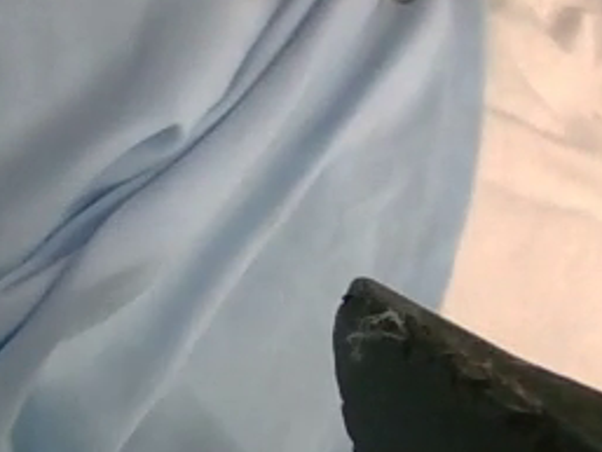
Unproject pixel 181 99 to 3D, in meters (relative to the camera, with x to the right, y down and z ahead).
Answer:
(-0.025, -0.026, 0.212)

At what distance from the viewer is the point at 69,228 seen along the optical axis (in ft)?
0.663

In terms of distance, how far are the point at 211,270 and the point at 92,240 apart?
2.5 cm

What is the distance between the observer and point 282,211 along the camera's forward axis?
0.214m

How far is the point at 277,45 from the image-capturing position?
0.229 metres

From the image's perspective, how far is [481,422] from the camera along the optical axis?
10.5 cm

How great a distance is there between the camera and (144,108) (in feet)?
0.685

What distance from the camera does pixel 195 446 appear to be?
0.206 meters

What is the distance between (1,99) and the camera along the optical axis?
0.205m

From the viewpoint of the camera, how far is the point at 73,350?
191mm

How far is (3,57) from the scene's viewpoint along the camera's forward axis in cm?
20.7

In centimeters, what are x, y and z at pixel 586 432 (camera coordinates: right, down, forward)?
(2.3, 1.7, 9.5)

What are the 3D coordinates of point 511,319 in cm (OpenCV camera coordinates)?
(5.0, 2.3, 27.6)
